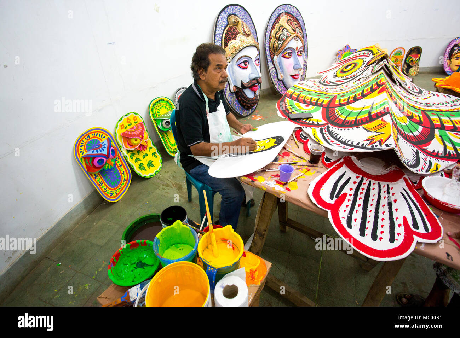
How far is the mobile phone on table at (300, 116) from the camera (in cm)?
187.4
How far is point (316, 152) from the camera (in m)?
1.388
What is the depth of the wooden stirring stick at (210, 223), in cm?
99.7
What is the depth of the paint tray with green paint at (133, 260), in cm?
110.5
